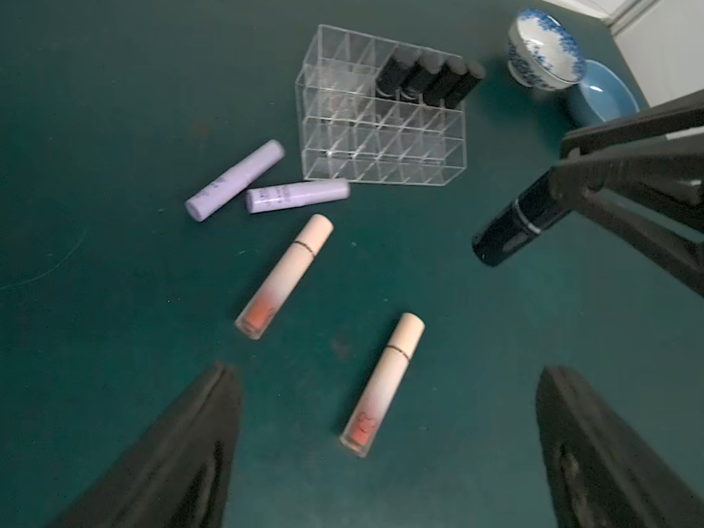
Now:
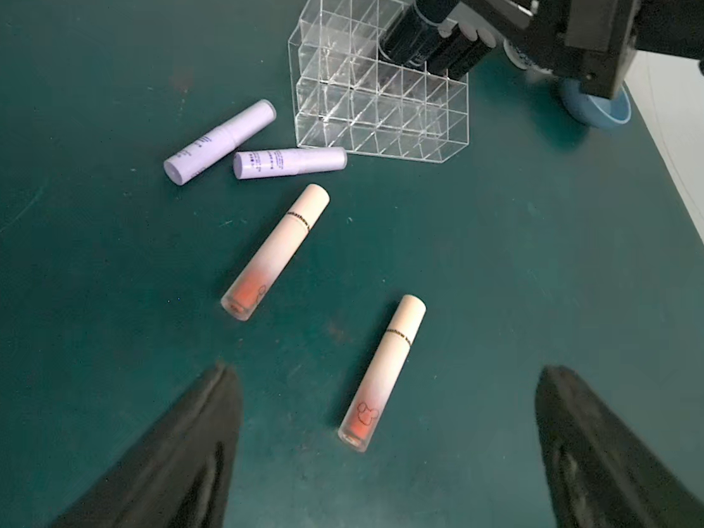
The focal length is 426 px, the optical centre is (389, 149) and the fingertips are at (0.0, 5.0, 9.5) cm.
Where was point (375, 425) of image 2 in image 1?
[374, 433]
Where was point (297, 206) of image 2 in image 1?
[302, 235]
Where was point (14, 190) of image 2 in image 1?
[64, 233]
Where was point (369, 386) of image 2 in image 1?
[369, 397]
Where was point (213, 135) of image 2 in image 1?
[227, 176]
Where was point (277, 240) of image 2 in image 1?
[285, 267]
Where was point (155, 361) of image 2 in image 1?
[180, 376]
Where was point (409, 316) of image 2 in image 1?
[408, 333]
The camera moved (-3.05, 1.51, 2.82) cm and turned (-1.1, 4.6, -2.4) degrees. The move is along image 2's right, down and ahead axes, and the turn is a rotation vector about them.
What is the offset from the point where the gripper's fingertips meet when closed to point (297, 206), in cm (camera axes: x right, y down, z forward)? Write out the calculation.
Same point in image 1: (302, 235)
Lens distortion: small
Without the rotation = (302, 235) rotated by (1.1, -4.6, 2.4) degrees = (263, 224)
Disparity in x = 263 - 297 = -34 px
Pixels from centre = 263 - 389 = -126 px
Depth = (focal length · move right - pixels from centre · move ahead) / disparity = (426 · (-3.05) - (-126) · 2.82) / (-34) = (-1299.3 - (-355.32)) / (-34) = -943.98 / (-34) = 27.8 cm
Right of the camera ≈ -6.0 cm
Down from the camera ≈ 3.4 cm
From the fingertips = (right, down, depth) - fingertips = (-6.0, 3.4, 27.8) - (0.0, 5.0, 9.5) = (-6.0, -1.6, 18.3) cm
Between the fingers? no
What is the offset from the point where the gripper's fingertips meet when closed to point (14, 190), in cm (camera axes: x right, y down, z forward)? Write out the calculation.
Same point in image 1: (64, 233)
Lens distortion: small, but non-square pixels can throw off triangulation
Depth by eye ≈ 21.3 cm
Right of the camera ≈ -18.8 cm
Down from the camera ≈ 1.9 cm
From the fingertips = (right, down, depth) - fingertips = (-18.8, 1.9, 21.3) - (0.0, 5.0, 9.5) = (-18.8, -3.1, 11.8) cm
Between the fingers? no
